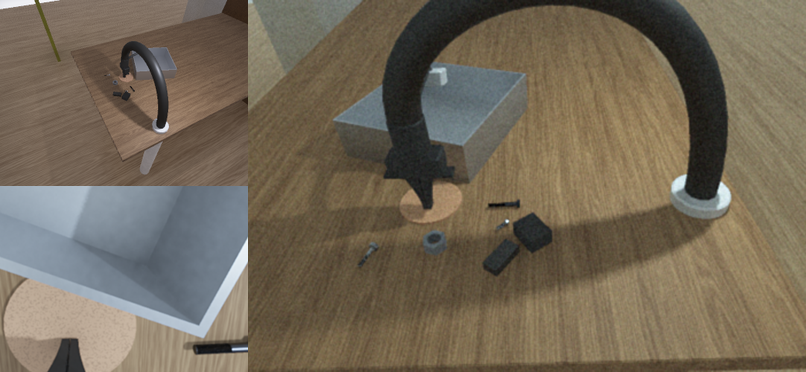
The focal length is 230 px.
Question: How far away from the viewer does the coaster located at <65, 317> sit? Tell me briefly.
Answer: It's roughly 0.175 metres from the lens.

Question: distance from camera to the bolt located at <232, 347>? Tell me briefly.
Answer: The bolt located at <232, 347> sits about 0.202 metres away.

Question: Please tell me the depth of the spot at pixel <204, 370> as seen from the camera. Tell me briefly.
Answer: Roughly 0.219 metres from the viewpoint.

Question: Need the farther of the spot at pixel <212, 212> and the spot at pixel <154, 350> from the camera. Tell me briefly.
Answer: That would be the spot at pixel <154, 350>.

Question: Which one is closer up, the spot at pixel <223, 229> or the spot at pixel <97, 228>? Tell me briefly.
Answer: The spot at pixel <223, 229>, by the look of it.

